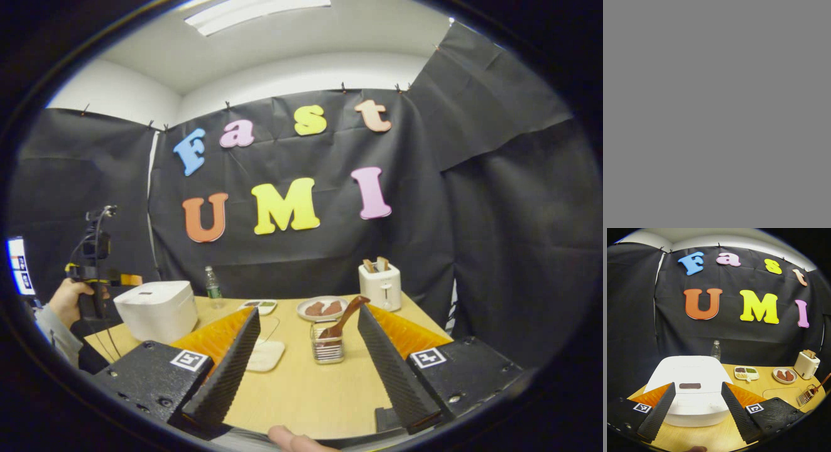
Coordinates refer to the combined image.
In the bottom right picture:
**Question:** What's the distance from my viewpoint to the point at (690, 305), in mm? A rough figure will do. Digits only.
**Answer:** 731

**Question:** Check which of the point at (754, 390) and the point at (681, 280) is farther from the camera.
**Answer:** point at (681, 280)

**Question:** What's the 3D distance the point at (754, 390) to the point at (628, 395), in mm? A rough figure will do. Digits only.
**Answer:** 1000

**Question:** What distance is the point at (645, 279) from the camera at, in mm? A rough figure will do. Digits only.
**Answer:** 519

**Question:** Guess how far the point at (710, 329) is from the lens. Give it in mm. A rough figure will do. Digits only.
**Answer:** 765

**Question:** Tell me how far into the scene the point at (733, 319) sits, measured from the camera. Give it in mm. A rough figure will do. Digits only.
**Answer:** 746

**Question:** How much distance lies between the point at (645, 279) and the point at (733, 319), point to point, in mm? A rough figure will do. Digits only.
**Answer:** 849

**Question:** What depth does the camera see the point at (628, 395) at, in mm? A rough figure will do. Digits only.
**Answer:** 451

